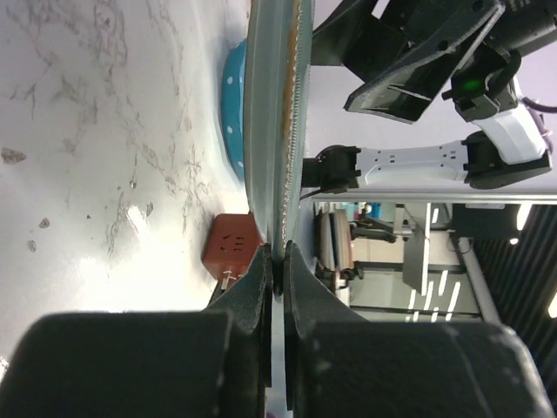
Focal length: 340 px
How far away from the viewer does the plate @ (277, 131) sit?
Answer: The depth of the plate @ (277, 131) is 0.101m.
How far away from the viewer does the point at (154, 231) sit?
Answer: The depth of the point at (154, 231) is 0.252m.
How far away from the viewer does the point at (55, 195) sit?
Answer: The depth of the point at (55, 195) is 0.167m.
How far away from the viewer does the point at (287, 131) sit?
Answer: The depth of the point at (287, 131) is 0.100m.
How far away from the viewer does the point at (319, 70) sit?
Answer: The depth of the point at (319, 70) is 0.894m.
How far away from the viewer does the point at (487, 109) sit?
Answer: The depth of the point at (487, 109) is 0.377m.
